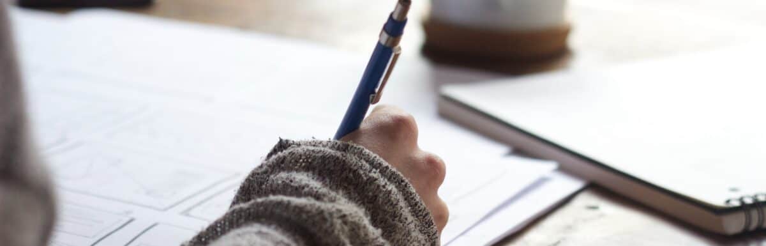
> Estimate the pen barrel's real width, not how big it looks in the image. Answer in m.
0.009 m
> Measure the silver pen clip @ <386, 76> for me, longest side. Answer in m.
0.034 m
